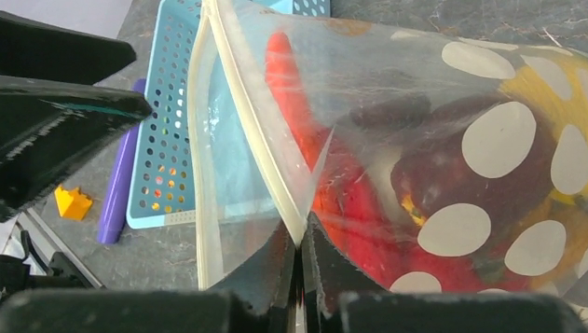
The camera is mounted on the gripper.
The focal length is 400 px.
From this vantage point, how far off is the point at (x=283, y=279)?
Roughly 3.4 inches.
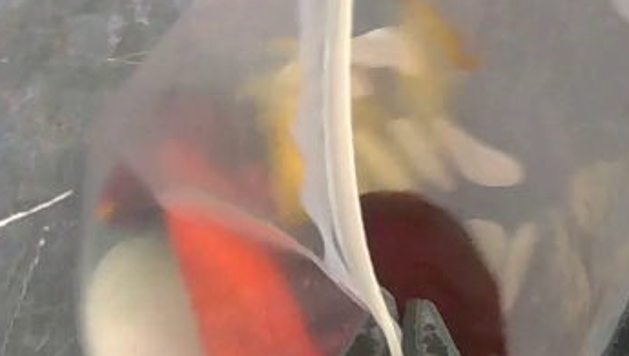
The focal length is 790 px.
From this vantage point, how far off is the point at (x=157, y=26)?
Roughly 17.3 inches.
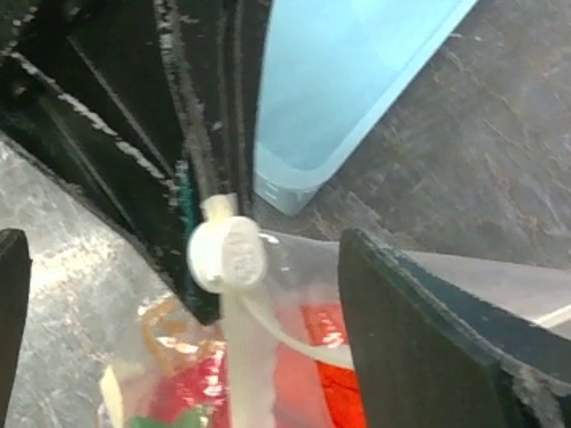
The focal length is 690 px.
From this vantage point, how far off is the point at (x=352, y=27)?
Roughly 15.5 inches.
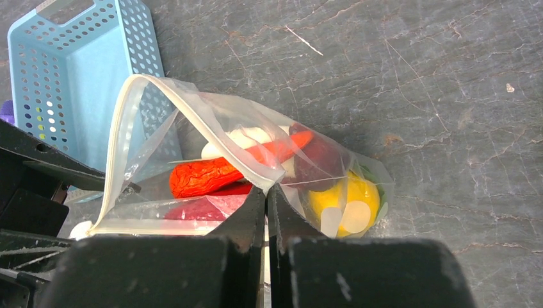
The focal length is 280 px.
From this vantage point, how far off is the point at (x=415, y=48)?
Roughly 12.3 inches.
